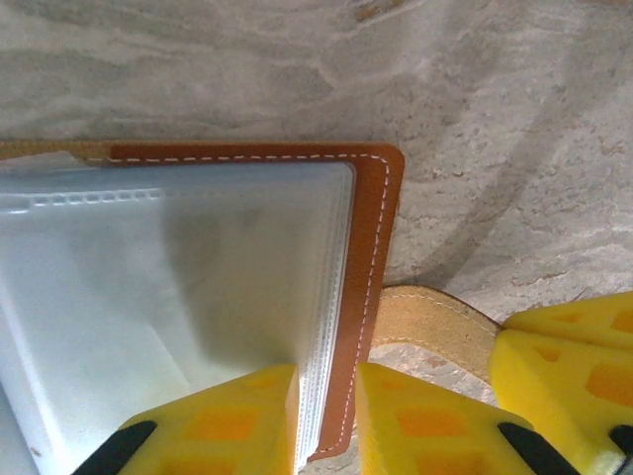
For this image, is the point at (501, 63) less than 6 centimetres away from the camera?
No
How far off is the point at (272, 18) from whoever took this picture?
6.7 centimetres
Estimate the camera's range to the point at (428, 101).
8.7 centimetres
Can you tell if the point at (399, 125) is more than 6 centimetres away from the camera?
Yes
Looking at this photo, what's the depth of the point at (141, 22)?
6.0 centimetres
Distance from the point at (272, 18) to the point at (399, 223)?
5.6 centimetres
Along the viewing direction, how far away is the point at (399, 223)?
10.1 centimetres
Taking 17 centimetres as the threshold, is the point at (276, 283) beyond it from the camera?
No
